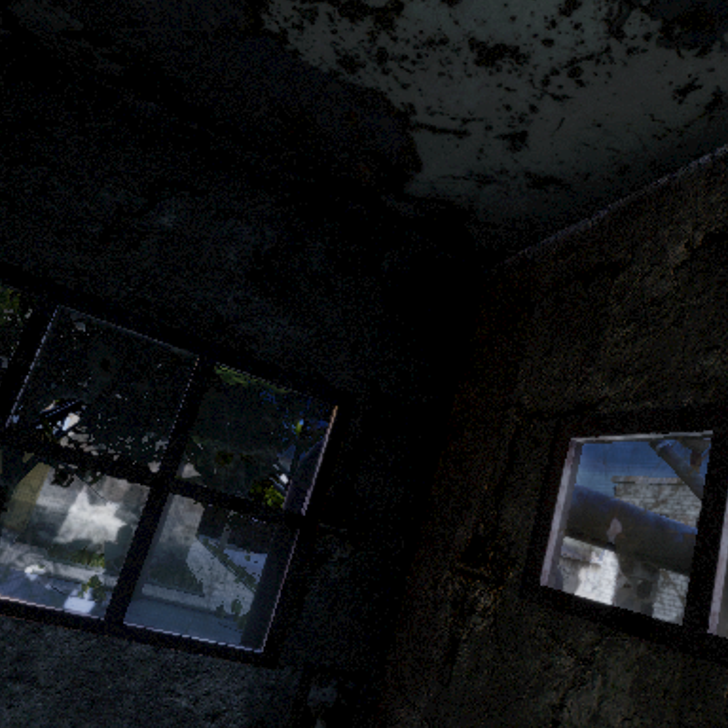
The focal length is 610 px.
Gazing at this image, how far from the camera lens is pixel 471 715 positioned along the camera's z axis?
413 cm

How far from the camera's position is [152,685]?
15.4 ft

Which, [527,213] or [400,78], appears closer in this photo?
[400,78]

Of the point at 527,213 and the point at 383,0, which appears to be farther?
the point at 527,213

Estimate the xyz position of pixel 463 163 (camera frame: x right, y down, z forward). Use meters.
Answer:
(0.81, -1.60, 4.97)

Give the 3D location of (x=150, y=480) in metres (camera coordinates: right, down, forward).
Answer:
(-1.75, 0.97, 4.96)

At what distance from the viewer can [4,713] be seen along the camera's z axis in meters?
4.31

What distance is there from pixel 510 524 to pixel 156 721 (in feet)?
10.4

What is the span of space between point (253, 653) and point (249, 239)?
361 centimetres

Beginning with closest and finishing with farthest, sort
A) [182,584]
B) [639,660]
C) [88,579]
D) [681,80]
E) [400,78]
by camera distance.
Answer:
[639,660]
[681,80]
[400,78]
[88,579]
[182,584]

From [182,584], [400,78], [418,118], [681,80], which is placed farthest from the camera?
[182,584]

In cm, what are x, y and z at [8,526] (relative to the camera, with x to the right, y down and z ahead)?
(-1401, 646, 2380)

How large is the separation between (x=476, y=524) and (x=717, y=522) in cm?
213

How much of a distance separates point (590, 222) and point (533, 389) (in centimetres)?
147

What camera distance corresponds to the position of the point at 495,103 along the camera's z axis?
425cm

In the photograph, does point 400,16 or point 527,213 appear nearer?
point 400,16

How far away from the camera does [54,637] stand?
4496 mm

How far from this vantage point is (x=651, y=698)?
117 inches

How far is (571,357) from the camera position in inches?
182

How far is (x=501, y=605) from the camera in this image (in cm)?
427

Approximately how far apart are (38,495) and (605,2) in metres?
26.5

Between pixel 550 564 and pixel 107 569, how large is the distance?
2271 centimetres

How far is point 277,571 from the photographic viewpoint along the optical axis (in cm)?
702
